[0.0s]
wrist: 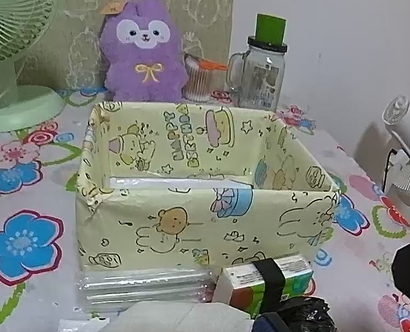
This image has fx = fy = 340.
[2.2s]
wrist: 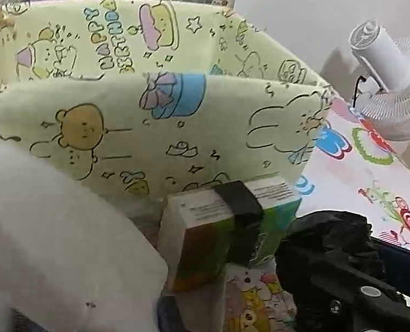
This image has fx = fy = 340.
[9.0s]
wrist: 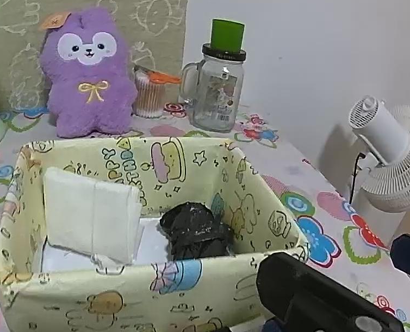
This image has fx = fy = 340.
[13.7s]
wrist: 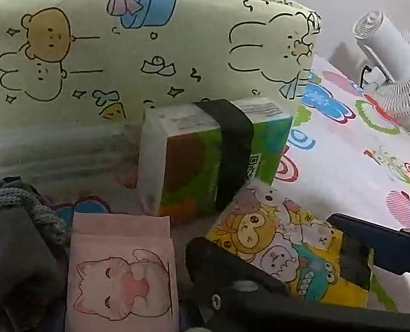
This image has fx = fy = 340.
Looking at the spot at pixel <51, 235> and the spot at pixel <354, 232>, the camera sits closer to the spot at pixel <51, 235>.
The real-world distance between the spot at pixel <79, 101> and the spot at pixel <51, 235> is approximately 6.7 cm.
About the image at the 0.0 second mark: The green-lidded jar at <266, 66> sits 57.7 cm from the camera.
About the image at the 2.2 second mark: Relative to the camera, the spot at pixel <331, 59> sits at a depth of 84.1 cm.
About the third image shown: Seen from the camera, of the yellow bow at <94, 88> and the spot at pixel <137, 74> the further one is the spot at pixel <137, 74>.
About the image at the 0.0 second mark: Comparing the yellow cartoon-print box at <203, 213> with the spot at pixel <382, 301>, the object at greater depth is the spot at pixel <382, 301>.
